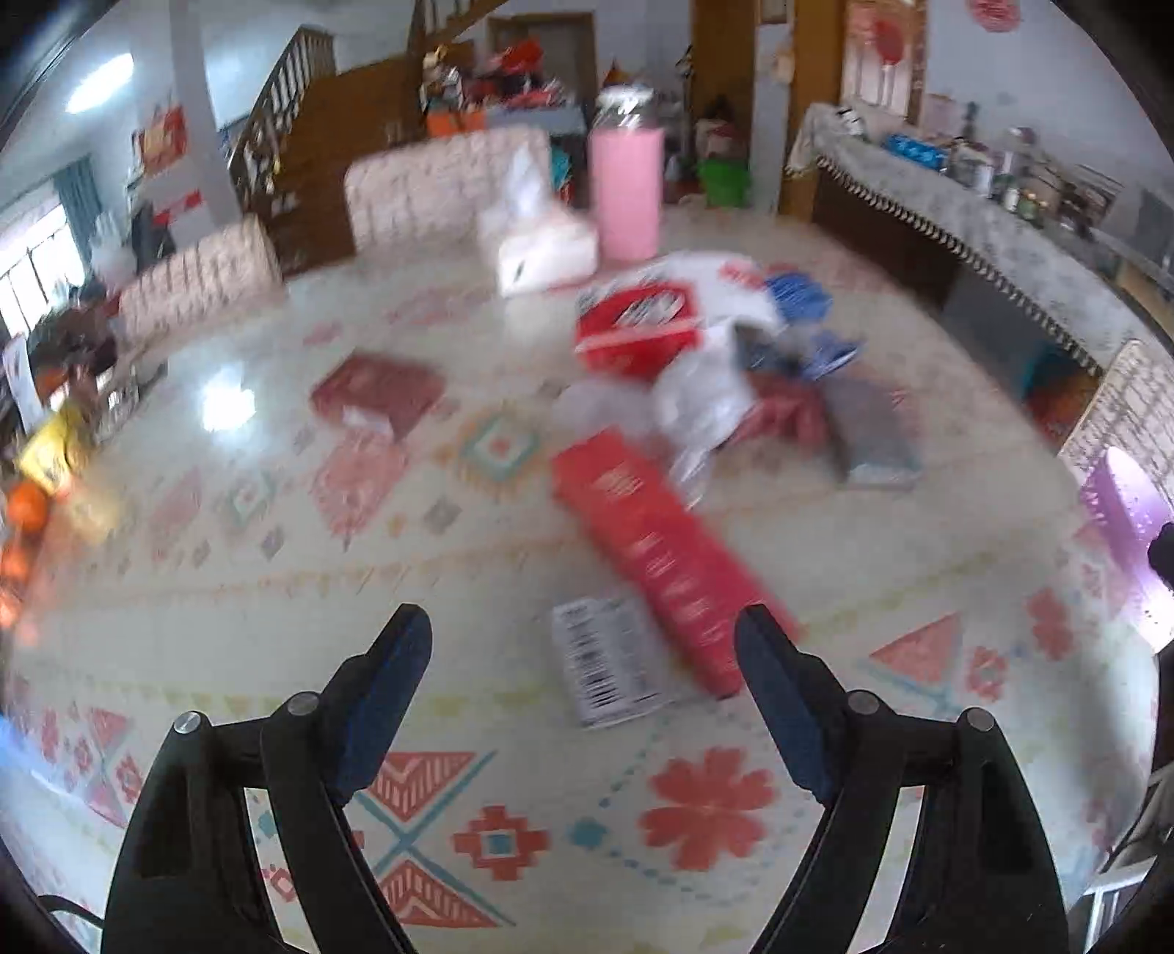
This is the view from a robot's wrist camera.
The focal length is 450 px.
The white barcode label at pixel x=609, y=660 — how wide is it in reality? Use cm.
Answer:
Around 3.6 cm.
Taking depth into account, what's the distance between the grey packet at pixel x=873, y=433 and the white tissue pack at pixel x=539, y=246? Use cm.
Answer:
Around 30.5 cm.
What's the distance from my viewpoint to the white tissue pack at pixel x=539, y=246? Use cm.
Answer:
Around 35.4 cm.
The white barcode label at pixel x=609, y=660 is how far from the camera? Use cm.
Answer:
Around 14.8 cm.
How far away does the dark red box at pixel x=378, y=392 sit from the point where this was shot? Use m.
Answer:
Around 0.272 m.
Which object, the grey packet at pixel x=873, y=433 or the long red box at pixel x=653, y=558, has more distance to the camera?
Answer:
The grey packet.
